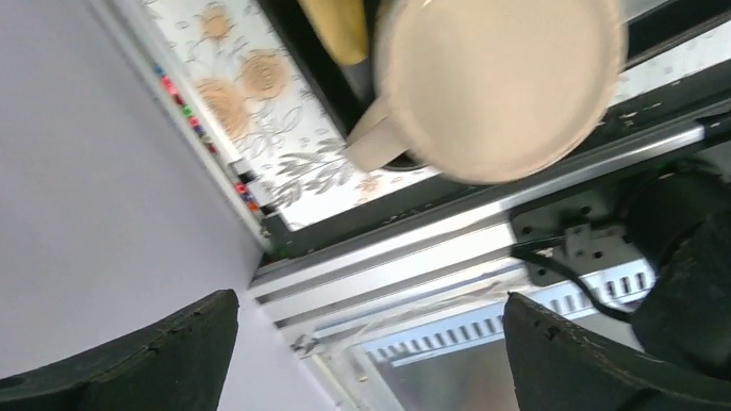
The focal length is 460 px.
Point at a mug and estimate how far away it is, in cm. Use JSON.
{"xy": [499, 62], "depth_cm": 13.9}
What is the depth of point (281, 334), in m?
0.41
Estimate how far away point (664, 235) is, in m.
0.26
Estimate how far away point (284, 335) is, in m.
0.41
